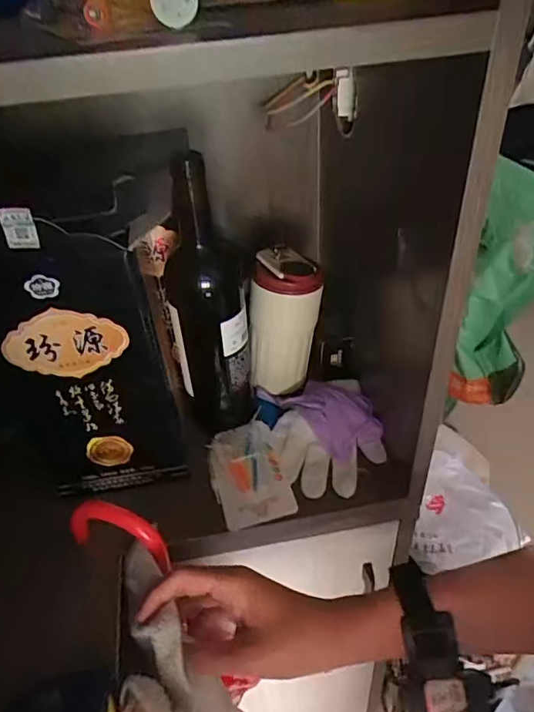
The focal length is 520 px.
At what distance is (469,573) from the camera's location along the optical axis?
0.385 metres

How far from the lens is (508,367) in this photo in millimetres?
410

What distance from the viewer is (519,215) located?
34.0 centimetres

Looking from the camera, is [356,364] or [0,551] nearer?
[0,551]

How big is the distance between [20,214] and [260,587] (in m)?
0.315

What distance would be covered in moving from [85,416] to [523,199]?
38.0 cm

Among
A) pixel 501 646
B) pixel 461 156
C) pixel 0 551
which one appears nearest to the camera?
pixel 501 646

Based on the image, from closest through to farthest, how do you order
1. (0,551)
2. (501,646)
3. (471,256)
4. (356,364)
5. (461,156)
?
1. (471,256)
2. (501,646)
3. (461,156)
4. (0,551)
5. (356,364)

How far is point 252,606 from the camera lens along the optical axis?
38.3 cm

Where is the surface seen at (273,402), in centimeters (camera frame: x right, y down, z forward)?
(0.7, 5.4, 59.9)

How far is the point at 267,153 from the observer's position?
57.3cm

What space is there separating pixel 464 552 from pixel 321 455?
1.396ft

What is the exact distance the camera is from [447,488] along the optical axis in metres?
0.914

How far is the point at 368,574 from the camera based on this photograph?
0.566m

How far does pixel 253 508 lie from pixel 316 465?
0.080m

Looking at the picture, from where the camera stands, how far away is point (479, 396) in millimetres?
423

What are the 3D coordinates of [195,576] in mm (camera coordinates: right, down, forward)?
(-55, 170, 398)

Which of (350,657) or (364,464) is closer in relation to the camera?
(350,657)

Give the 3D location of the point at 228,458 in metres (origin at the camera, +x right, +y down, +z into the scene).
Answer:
(-0.040, 0.107, 0.535)

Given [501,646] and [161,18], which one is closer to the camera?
[161,18]

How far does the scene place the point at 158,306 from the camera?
536 mm

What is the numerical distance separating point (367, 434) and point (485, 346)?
0.172 metres

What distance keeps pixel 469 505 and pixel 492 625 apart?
1.830ft
